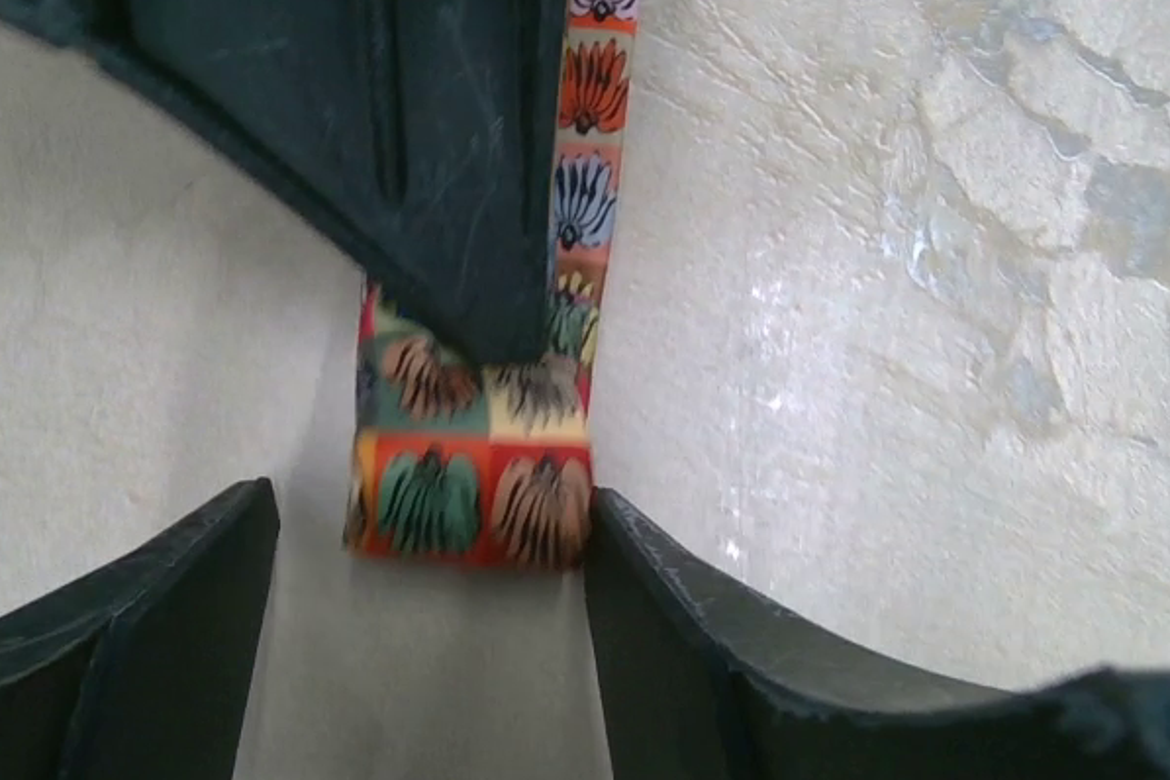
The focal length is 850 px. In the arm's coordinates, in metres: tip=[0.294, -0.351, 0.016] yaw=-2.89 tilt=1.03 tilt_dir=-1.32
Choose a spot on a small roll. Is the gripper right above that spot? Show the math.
Small roll: at (473, 498)
Going straight down, the gripper lands at: (425, 505)
Offset right in the image: about 0.007 m
Offset up in the image: about 0.000 m
Image right, in the arm's axes = (cos(yaw), sin(yaw)) = (cos(-2.89), sin(-2.89)) = (-0.969, -0.249)
Image up, in the arm's axes = (-sin(yaw), cos(yaw)) = (0.249, -0.969)
Move = offset right * image right + offset up * image up = 0.007 * (-0.969, -0.249) + 0.000 * (0.249, -0.969) = (-0.007, -0.002) m
Target = tip + move = (0.294, -0.351) + (-0.007, -0.002) = (0.287, -0.353) m
Length of the move = sqrt((-0.007)^2 + (-0.002)^2) = 0.007 m
Lined up (within 0.02 m)? 0.007 < 0.02, so yes
